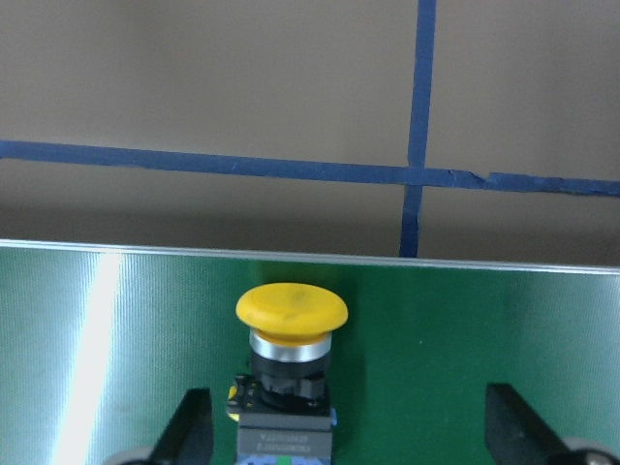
Input: distance from camera to the spot at (408, 169) (centimetres)? Just the number.
Output: 25.0
Input: camera to the spot at (241, 45) distance pls
I need it in centimetres. Just the number.
Output: 24.4
Input: Is the spot at (294, 81) set back farther from the camera than the spot at (157, 263)? True or false?
Output: True.
Input: What's farther from the viewpoint: the spot at (310, 189) or the spot at (564, 387)?
Output: spot at (310, 189)
Input: Looking at this photo, what's the depth of the spot at (201, 246) (centimetres)? Just the number.
Output: 25.0
